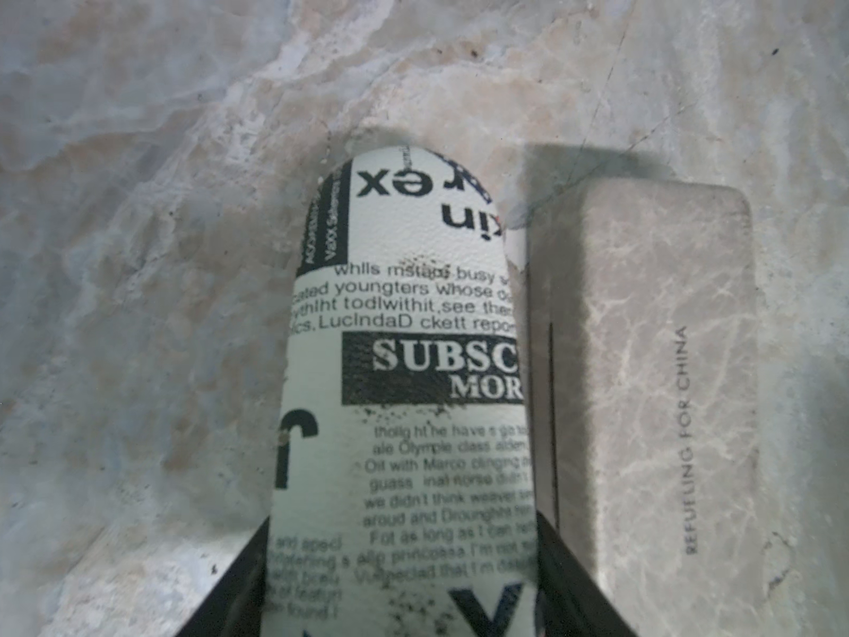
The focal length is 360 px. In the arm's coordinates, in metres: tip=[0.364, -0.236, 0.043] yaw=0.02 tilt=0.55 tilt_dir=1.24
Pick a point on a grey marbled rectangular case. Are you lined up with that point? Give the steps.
Grey marbled rectangular case: pixel (645, 386)
Where the gripper would land: (383, 477)
Error right in the picture ≈ 0.079 m
Error up in the picture ≈ 0.032 m
Picture right, in the arm's axes = (cos(yaw), sin(yaw)) = (cos(0.02), sin(0.02)) = (1.000, 0.020)
Picture up, in the arm's axes = (-sin(yaw), cos(yaw)) = (-0.020, 1.000)
Move = error right × picture right + error up × picture up = 0.079 × (1.000, 0.020) + 0.032 × (-0.020, 1.000) = (0.078, 0.034) m
Target = tip + move = (0.364, -0.236) + (0.078, 0.034) = (0.442, -0.202) m
Length of the move = √(0.078² + 0.034²) = 0.085 m
Lined up (within 0.02 m)? 0.085 ≥ 0.02, so no
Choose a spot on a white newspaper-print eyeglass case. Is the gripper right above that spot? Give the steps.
White newspaper-print eyeglass case: pixel (407, 386)
Where the gripper would land: (383, 477)
Error right in the picture ≈ -0.001 m
Error up in the picture ≈ 0.036 m
Picture right, in the arm's axes = (cos(yaw), sin(yaw)) = (cos(0.02), sin(0.02)) = (1.000, 0.020)
Picture up, in the arm's axes = (-sin(yaw), cos(yaw)) = (-0.020, 1.000)
Move = error right × picture right + error up × picture up = -0.001 × (1.000, 0.020) + 0.036 × (-0.020, 1.000) = (-0.002, 0.036) m
Target = tip + move = (0.364, -0.236) + (-0.002, 0.036) = (0.362, -0.200) m
Length of the move = √((-0.002)² + 0.036²) = 0.036 m
Lined up (within 0.02 m)? 0.036 ≥ 0.02, so no
